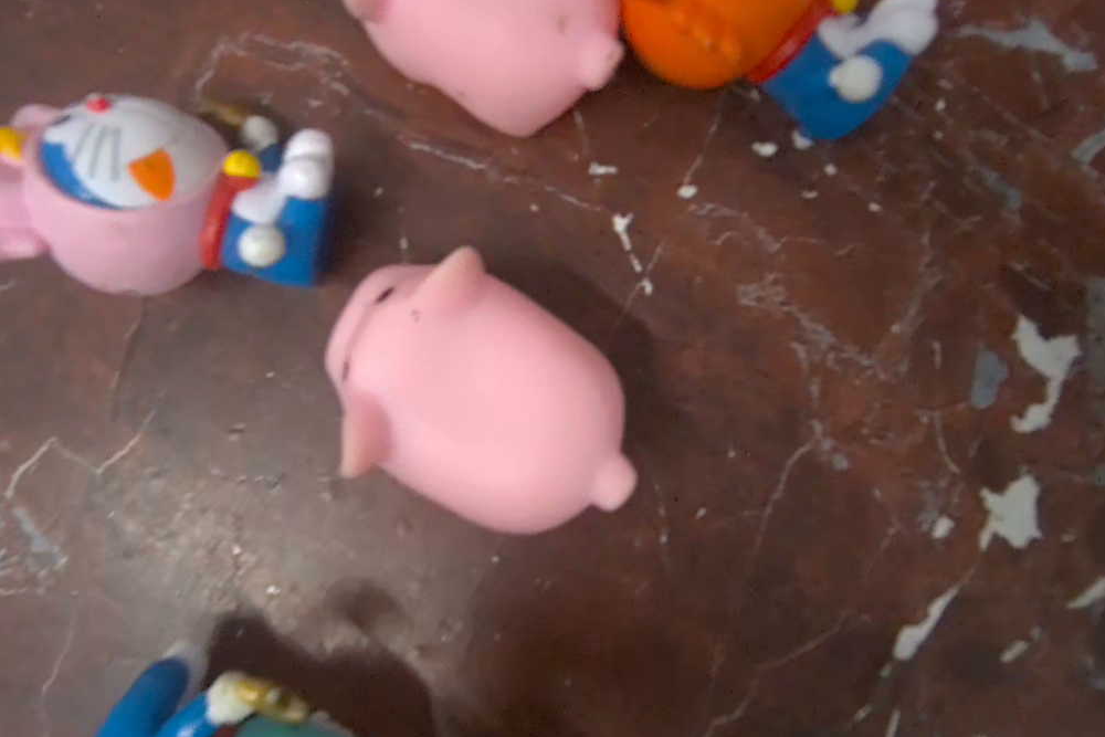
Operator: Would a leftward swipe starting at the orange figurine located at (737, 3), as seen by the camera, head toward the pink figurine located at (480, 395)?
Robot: yes
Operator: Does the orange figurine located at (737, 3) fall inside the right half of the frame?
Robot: yes
